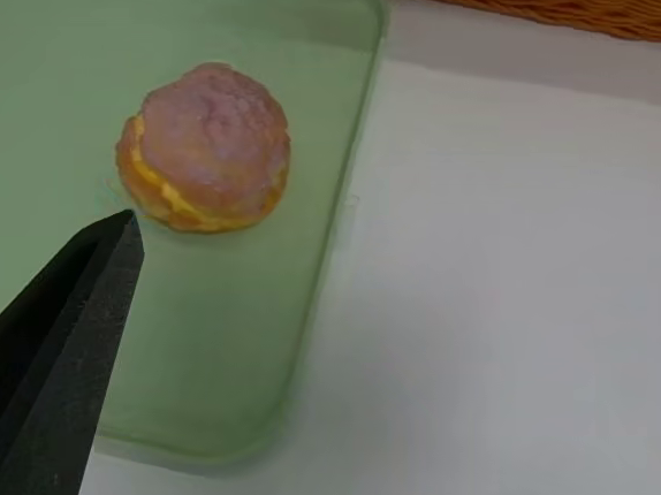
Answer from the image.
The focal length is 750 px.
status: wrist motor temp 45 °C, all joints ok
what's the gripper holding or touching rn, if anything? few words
Nothing that I can see
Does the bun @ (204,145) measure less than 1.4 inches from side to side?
No
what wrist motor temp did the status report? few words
45 °C
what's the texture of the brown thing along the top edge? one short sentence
It has a wavy, ridged texture that looks woven.
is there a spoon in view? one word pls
No
